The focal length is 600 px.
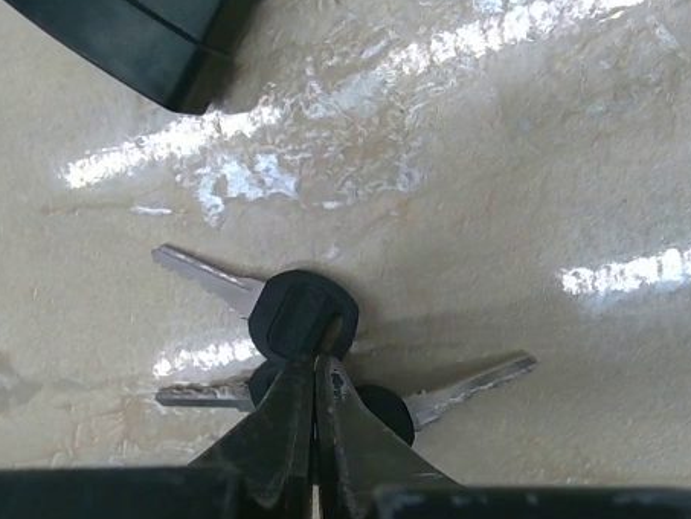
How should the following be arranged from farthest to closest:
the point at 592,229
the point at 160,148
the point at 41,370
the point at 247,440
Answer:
the point at 41,370
the point at 160,148
the point at 592,229
the point at 247,440

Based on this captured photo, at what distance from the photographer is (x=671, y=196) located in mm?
141

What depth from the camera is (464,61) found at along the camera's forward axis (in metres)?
0.14

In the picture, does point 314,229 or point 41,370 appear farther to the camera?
point 41,370

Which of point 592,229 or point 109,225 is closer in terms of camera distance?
point 592,229

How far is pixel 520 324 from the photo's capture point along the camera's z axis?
0.15 metres

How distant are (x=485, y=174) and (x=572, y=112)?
0.02 meters

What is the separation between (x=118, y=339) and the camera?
7.32 inches

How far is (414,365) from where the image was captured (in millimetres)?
165

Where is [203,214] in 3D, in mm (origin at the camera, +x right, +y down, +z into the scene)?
(-40, -13, 169)

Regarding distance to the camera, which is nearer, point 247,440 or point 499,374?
point 247,440

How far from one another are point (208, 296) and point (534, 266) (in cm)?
9.1

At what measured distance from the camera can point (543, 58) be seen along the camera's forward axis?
5.54 inches

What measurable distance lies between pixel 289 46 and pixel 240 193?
4.0cm

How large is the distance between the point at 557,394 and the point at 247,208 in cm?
9.6

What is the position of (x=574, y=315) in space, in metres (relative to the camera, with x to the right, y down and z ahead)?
(0.057, 0.014, 0.152)

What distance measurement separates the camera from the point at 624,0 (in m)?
0.13

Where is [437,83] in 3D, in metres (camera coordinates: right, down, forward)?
(0.022, -0.042, 0.147)

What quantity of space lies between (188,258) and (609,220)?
0.11 metres

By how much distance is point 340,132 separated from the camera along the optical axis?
0.15m

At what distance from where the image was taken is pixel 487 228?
0.15 metres

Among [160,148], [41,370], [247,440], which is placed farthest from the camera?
[41,370]

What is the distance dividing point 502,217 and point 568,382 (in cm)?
4.7
